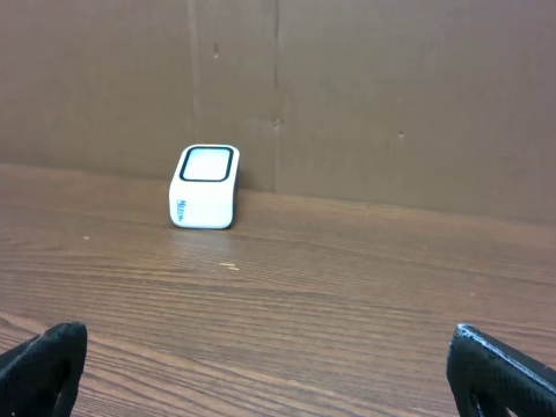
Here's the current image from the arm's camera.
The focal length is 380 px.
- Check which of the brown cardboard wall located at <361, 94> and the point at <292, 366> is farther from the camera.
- The brown cardboard wall located at <361, 94>.
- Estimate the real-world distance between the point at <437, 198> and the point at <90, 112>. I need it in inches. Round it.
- 25 in.
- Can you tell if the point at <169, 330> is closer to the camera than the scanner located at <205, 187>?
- Yes.
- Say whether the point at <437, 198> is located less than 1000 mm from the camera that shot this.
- Yes.
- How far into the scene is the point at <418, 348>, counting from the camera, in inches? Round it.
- 14 in.
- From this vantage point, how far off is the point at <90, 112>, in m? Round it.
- 0.71 m.
